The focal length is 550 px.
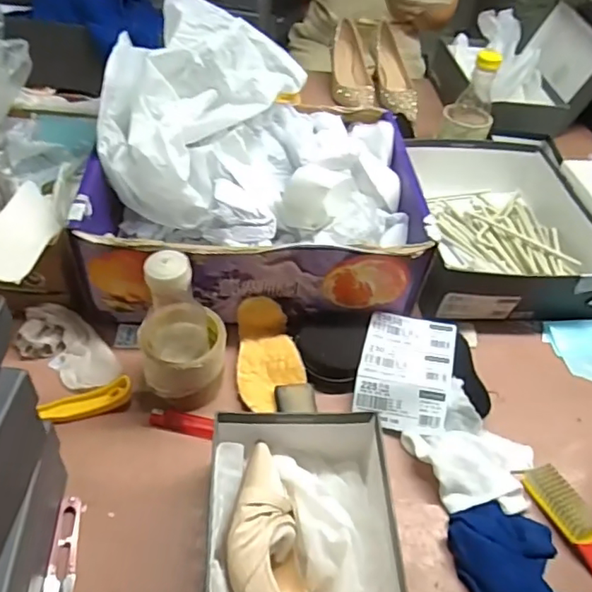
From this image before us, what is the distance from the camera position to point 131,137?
66.4 centimetres

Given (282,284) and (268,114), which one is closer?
(282,284)

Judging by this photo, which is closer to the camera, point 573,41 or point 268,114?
point 268,114

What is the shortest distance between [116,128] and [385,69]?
0.681 m

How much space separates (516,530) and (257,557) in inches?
10.61

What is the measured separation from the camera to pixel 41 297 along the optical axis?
660mm

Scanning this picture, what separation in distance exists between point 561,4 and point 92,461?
1.253m

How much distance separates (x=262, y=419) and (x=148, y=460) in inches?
5.40

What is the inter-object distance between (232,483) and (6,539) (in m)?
0.177

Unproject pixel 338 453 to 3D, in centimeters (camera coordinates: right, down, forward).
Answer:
(4.4, 16.2, 56.7)

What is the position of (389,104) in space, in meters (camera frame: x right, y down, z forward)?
(0.184, -0.375, 1.088)

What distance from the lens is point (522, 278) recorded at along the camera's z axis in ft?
2.264

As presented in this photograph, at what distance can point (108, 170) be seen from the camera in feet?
2.176

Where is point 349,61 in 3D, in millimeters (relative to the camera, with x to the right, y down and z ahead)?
(110, -483, 1140)

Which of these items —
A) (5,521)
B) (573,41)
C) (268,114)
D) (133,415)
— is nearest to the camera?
(5,521)

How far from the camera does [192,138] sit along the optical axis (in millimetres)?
664

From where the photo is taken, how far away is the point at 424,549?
1.735ft

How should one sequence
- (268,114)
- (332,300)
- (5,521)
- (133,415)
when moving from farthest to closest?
(268,114)
(332,300)
(133,415)
(5,521)

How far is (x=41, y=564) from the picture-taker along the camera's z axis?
0.481 metres

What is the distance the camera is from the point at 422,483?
57.3cm

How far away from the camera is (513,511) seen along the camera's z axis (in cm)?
55.8

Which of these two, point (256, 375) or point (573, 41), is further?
point (573, 41)

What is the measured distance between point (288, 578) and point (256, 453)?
10.9 centimetres
